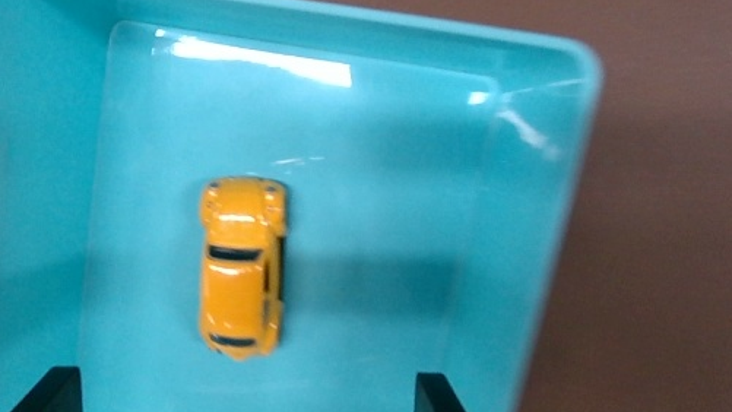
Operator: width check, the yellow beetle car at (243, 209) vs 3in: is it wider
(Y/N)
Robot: N
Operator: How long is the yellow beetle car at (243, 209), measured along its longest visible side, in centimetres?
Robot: 10.3cm
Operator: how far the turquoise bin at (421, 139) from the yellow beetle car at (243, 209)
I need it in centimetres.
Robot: 10.6cm
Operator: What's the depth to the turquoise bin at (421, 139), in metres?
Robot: 0.314m
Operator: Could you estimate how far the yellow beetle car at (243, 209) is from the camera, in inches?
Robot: 12.1in
